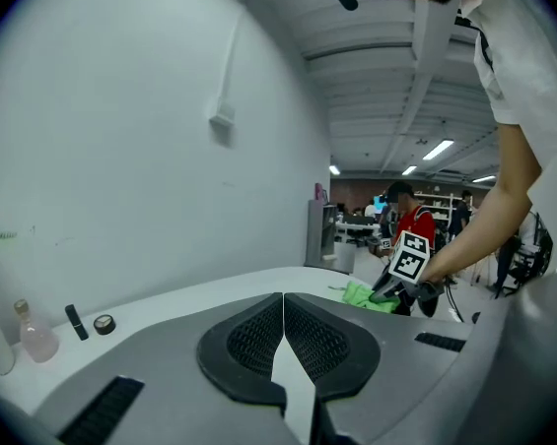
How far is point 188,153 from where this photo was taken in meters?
0.39

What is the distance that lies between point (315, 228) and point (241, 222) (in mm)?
866

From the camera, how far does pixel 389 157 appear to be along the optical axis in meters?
3.14

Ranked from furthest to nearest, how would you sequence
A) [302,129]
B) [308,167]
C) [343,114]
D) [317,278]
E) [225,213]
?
[343,114]
[308,167]
[302,129]
[225,213]
[317,278]

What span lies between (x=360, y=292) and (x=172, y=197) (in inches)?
23.22

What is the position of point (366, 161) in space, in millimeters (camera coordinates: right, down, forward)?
(2500, -1731, 3720)

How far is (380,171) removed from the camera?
12.337 feet

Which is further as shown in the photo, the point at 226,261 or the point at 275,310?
the point at 226,261

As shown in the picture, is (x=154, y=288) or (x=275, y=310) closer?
(x=275, y=310)

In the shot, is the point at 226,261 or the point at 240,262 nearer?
the point at 226,261

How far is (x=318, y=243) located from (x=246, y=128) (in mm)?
1087

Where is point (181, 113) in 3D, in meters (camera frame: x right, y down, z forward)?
(-0.292, -0.329, 0.343)

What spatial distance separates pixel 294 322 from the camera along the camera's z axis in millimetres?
90

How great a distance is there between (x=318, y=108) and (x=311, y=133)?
536 mm

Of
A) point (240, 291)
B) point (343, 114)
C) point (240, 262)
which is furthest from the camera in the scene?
point (343, 114)

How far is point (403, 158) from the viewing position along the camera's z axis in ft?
10.65

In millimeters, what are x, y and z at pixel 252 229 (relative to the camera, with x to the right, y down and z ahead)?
(-122, 35, 701)

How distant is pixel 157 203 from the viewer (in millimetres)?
335

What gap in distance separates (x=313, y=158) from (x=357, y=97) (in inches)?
54.58

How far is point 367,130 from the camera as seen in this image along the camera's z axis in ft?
7.80

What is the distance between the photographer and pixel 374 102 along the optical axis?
1.62 meters

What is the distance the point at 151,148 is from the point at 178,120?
122 millimetres

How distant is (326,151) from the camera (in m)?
1.84
